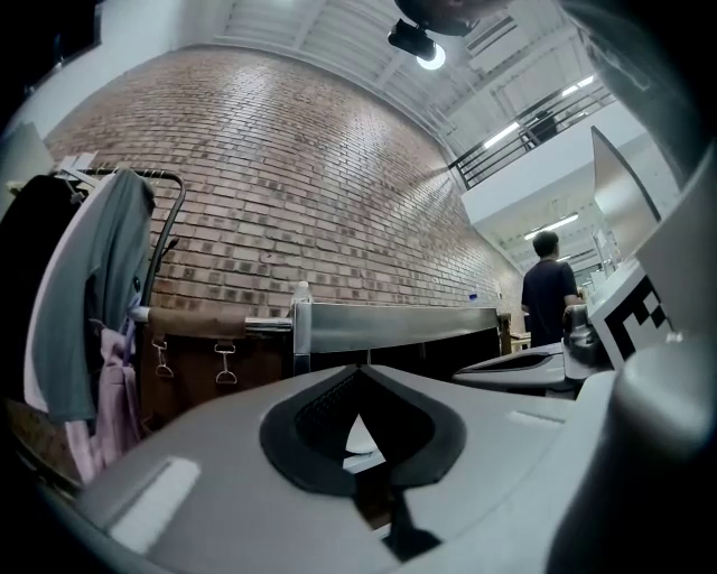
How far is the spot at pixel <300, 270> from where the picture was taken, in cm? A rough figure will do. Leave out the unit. 74
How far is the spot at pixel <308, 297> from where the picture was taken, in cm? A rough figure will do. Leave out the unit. 51
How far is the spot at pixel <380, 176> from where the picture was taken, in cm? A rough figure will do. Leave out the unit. 130
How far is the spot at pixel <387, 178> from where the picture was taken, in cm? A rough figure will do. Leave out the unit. 136
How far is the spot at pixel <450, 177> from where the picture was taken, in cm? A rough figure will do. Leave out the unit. 258
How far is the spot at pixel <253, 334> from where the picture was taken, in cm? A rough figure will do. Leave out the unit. 23
